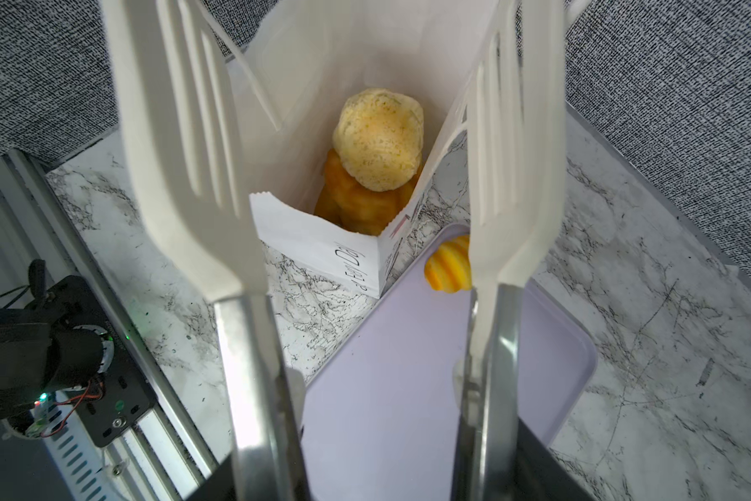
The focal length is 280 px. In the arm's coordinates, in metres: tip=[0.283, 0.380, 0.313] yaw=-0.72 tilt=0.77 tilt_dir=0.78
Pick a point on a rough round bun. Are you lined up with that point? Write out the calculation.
Rough round bun: pixel (377, 140)
Where the gripper would land if lowered straight down: (374, 352)
Offset right in the image ≈ -0.002 m
Offset up in the image ≈ 0.174 m
Image right, in the arm's axes = (cos(yaw), sin(yaw)) = (cos(-0.72), sin(-0.72)) = (0.752, -0.659)
Image up, in the arm's axes = (-sin(yaw), cos(yaw)) = (0.659, 0.752)
Move = offset right × image right + offset up × image up = -0.002 × (0.752, -0.659) + 0.174 × (0.659, 0.752) = (0.113, 0.132) m
Goal = tip + move = (0.283, 0.380) + (0.113, 0.132) = (0.396, 0.512) m
Distance to move = √(0.113² + 0.132²) = 0.174 m
Lined up (within 0.02 m)? 0.174 ≥ 0.02, so no
